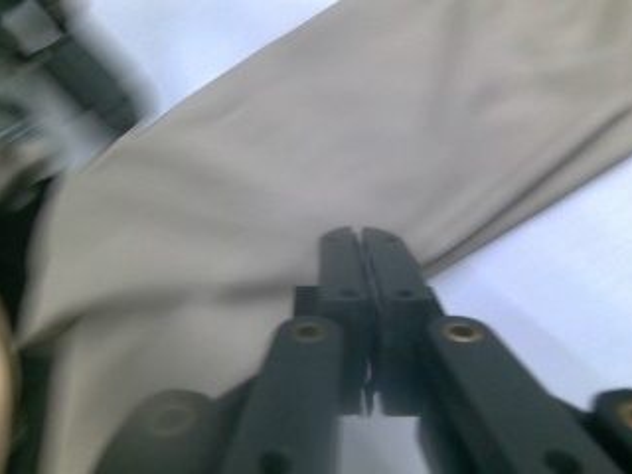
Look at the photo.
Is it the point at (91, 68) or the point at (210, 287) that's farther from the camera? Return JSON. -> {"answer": "point at (91, 68)"}
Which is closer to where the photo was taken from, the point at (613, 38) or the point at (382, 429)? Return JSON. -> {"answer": "point at (382, 429)"}
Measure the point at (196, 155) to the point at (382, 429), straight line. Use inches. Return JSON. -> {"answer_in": 4.7}
